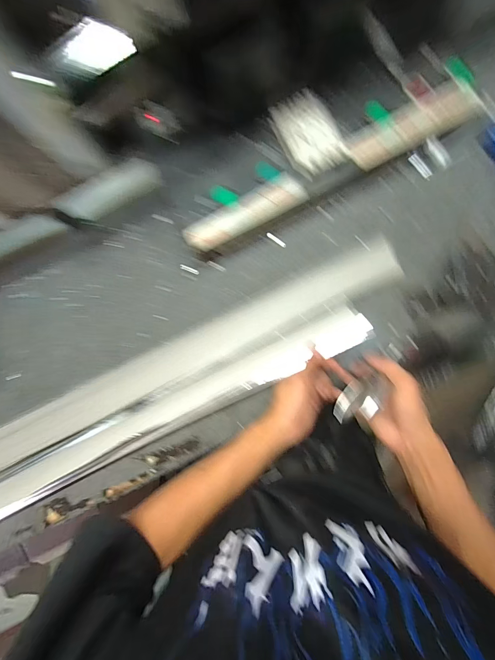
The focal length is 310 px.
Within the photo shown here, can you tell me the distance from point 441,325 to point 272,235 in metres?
0.318

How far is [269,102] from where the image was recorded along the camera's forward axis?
0.402 meters

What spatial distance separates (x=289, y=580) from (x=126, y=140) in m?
0.544

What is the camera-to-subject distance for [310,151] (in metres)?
0.413

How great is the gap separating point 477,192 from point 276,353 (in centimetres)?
41.4

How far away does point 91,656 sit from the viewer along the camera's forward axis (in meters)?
0.227

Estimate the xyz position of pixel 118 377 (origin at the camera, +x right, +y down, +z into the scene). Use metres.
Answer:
(-0.217, 0.080, 0.529)

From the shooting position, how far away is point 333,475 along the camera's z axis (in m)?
0.385

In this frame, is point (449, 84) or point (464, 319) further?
point (464, 319)

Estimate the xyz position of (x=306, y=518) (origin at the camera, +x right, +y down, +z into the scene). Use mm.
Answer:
(54, 173, 284)

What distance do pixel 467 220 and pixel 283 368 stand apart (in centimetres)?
38.3

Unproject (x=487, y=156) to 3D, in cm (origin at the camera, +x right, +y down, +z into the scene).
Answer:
(37.8, -27.3, 49.7)

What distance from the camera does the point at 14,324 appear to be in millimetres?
520

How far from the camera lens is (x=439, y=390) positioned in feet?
4.724

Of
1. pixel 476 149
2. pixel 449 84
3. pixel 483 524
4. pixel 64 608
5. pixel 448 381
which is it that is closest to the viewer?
pixel 64 608

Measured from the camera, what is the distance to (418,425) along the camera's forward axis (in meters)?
0.381

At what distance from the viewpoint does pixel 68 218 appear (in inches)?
17.34

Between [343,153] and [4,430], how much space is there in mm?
696

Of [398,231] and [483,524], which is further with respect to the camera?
[398,231]

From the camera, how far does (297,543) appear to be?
0.273m

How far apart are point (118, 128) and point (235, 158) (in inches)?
6.49

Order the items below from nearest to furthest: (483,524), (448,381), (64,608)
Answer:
(64,608), (483,524), (448,381)

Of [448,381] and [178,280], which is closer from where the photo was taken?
[178,280]
